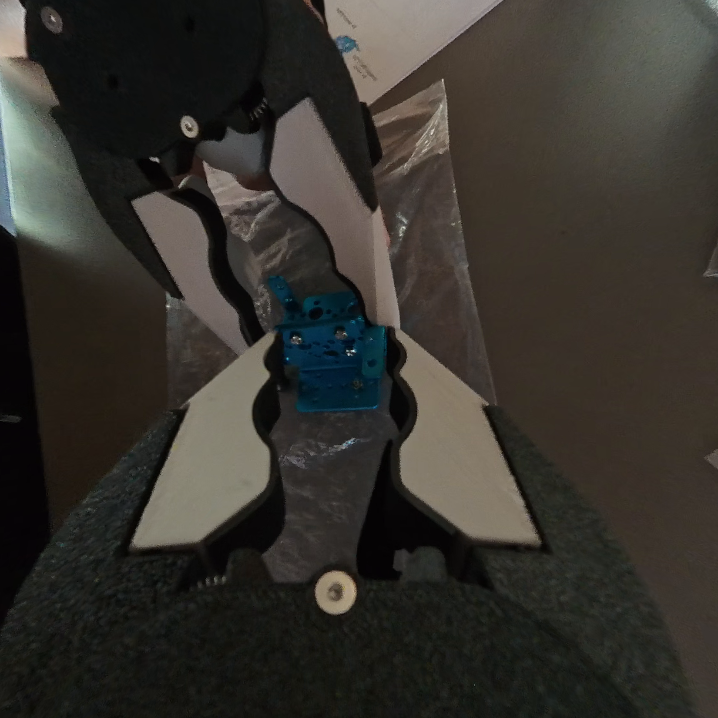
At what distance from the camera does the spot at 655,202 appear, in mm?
Roughly 167 mm
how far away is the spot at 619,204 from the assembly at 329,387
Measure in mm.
Roughly 158 mm
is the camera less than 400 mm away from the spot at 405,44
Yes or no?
Yes
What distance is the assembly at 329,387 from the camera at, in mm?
Roughly 169 mm
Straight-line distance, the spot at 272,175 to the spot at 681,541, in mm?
Roughly 205 mm
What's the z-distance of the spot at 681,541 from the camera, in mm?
Roughly 140 mm
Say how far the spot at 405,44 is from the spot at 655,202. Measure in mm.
Roughly 161 mm
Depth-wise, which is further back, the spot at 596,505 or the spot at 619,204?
The spot at 619,204
